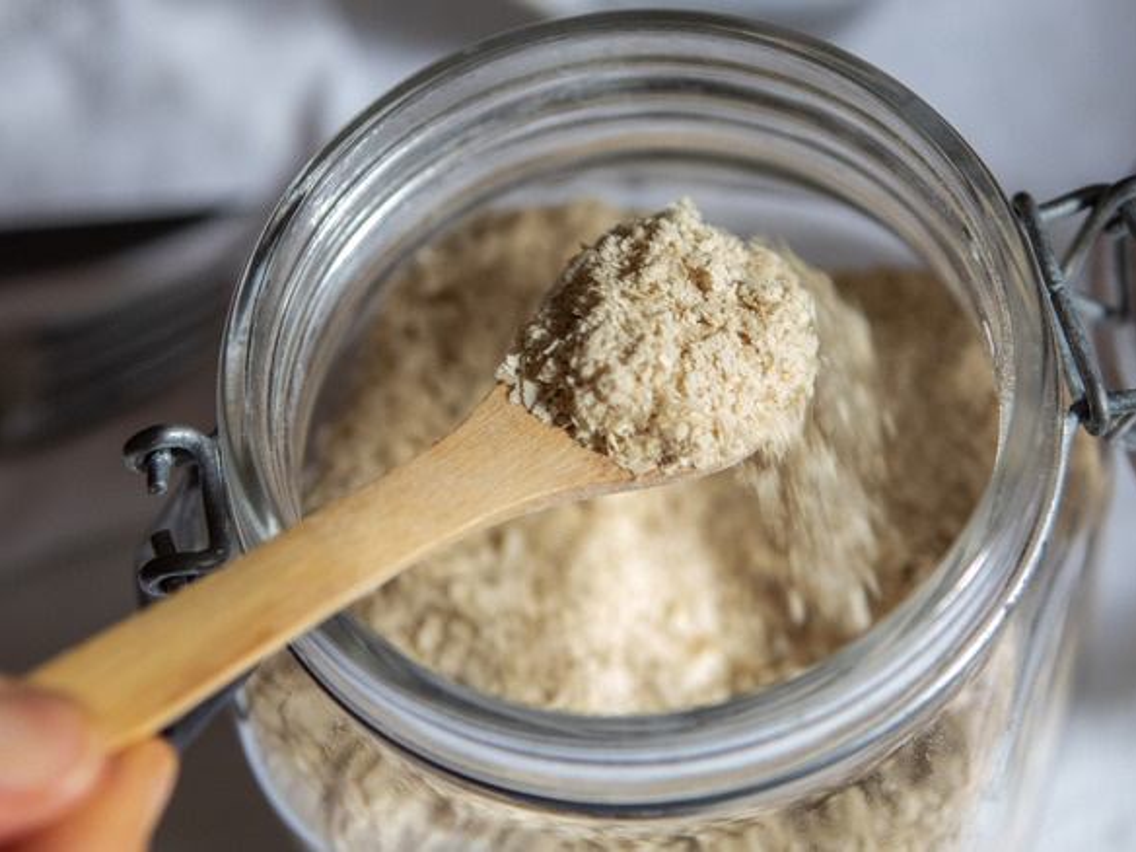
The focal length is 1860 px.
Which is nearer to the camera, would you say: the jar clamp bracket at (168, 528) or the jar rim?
Measured from the camera, the closer of the jar clamp bracket at (168, 528) and the jar rim is the jar rim.

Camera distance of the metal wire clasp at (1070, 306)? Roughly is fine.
The distance between the lens and the metal wire clasp at (1070, 306) is 22 centimeters.

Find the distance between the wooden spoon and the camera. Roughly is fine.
The distance between the lens and the wooden spoon is 20 centimeters.

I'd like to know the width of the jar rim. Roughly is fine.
Width-wise, the jar rim comes in at 9 centimeters.

